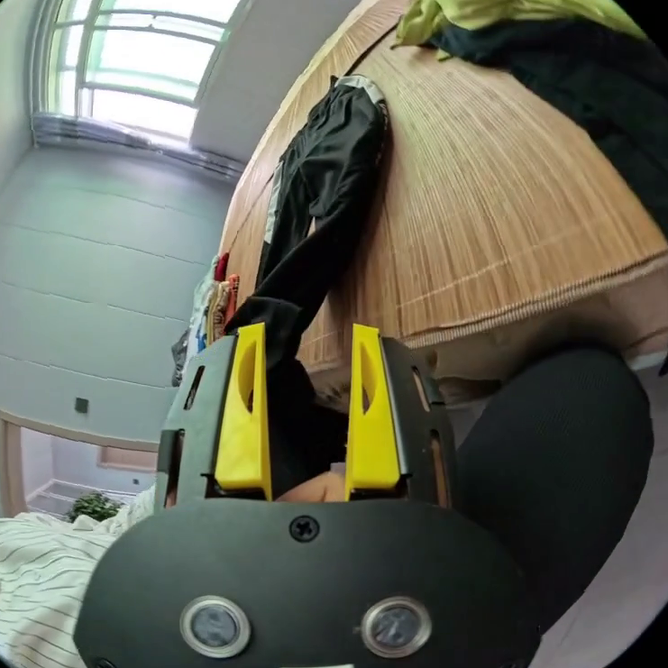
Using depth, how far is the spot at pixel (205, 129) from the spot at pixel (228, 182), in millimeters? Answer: About 709 mm.
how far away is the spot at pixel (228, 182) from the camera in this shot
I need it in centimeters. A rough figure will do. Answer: About 246 cm.
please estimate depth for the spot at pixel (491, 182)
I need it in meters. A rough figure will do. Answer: About 0.18 m.
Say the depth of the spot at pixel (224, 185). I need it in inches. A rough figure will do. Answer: About 97 in.
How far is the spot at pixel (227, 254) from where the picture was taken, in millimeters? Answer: About 1282 mm.
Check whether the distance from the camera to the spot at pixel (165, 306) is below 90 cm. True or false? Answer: False.
